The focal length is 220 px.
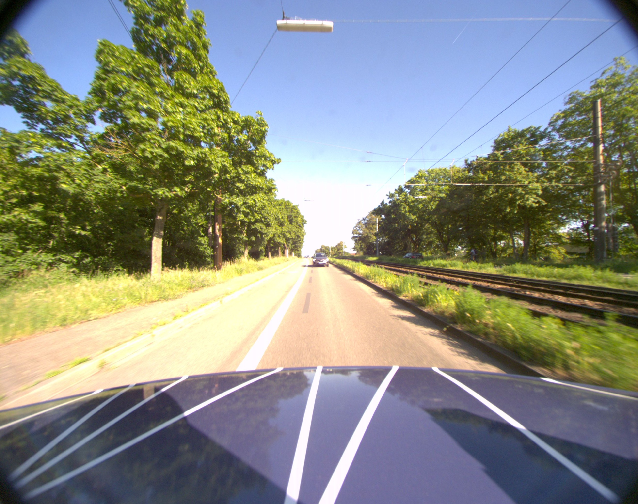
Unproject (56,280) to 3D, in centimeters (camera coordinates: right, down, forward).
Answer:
(-990, 100, 842)

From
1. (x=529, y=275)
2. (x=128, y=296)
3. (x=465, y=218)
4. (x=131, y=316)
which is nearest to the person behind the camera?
(x=131, y=316)

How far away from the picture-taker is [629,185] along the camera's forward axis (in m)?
16.1

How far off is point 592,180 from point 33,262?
3206 cm

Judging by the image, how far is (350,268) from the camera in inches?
665

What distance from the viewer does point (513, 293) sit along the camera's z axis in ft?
25.4

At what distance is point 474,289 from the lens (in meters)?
8.84

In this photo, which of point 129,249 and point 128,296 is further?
point 129,249

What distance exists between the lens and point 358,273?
14.5 metres

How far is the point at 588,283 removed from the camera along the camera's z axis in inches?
338

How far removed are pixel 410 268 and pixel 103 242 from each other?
21458mm

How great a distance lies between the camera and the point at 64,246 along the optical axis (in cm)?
1017

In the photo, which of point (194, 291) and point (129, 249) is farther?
point (129, 249)

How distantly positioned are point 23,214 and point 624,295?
20.5 metres

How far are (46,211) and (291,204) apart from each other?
35807 millimetres

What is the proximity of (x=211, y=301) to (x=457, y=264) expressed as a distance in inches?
682

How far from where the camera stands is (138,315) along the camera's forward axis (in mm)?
5966

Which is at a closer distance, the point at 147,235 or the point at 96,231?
the point at 96,231

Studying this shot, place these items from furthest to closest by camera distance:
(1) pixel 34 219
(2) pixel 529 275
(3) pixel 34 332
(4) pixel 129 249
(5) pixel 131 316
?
(4) pixel 129 249 > (2) pixel 529 275 > (1) pixel 34 219 > (5) pixel 131 316 > (3) pixel 34 332

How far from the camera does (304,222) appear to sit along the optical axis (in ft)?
144

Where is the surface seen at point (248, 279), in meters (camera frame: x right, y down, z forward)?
(-4.45, 1.54, 13.91)

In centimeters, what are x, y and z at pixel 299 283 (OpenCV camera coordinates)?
(-116, 161, 1246)

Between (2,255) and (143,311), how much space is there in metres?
6.59
